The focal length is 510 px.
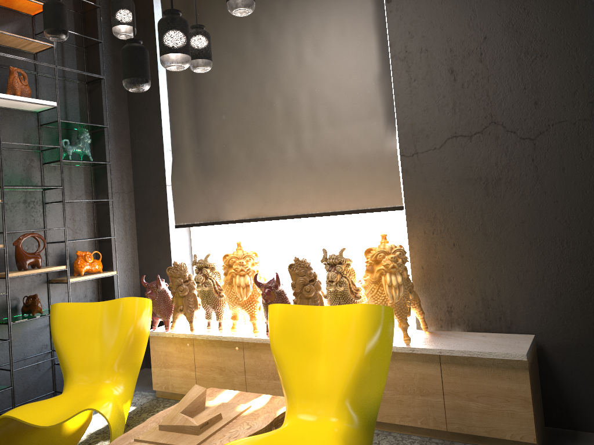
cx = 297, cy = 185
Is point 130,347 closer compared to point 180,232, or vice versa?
point 130,347

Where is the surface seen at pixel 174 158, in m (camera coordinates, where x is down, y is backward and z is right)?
(-0.25, -4.72, -1.13)

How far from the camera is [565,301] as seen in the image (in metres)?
2.89

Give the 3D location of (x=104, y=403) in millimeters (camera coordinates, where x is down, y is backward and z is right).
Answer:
(1163, -2731, -1027)

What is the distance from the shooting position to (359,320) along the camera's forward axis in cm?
237

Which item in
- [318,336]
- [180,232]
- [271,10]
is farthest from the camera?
[180,232]

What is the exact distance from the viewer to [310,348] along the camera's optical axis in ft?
8.18

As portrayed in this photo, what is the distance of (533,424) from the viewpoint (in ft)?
8.57

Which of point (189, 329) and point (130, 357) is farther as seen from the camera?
point (189, 329)

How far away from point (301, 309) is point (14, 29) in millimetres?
3518

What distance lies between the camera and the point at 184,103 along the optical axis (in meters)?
4.65

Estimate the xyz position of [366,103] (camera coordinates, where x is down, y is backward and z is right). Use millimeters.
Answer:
(-600, -3750, 511)

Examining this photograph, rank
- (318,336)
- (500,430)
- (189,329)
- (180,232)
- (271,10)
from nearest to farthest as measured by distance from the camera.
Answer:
(318,336) → (500,430) → (189,329) → (271,10) → (180,232)

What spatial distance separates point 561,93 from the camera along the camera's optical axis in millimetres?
2910

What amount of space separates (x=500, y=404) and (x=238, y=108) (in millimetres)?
2895

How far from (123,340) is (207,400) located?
2.27 feet

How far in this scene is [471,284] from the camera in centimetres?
315

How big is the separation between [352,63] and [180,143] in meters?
1.78

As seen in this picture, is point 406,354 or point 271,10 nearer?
point 406,354

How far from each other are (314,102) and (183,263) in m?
1.60

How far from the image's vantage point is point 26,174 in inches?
168

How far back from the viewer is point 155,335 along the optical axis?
12.9ft

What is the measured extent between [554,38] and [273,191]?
225cm
